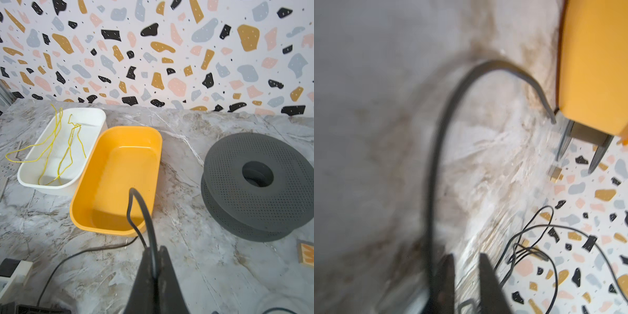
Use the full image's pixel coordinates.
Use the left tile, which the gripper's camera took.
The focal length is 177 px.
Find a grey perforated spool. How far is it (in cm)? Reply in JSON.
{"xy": [289, 190], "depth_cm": 31.0}
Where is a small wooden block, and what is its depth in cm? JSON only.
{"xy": [311, 255], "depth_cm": 29.5}
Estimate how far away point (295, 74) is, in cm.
43.5
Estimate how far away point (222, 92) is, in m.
0.515
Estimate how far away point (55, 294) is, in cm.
31.7
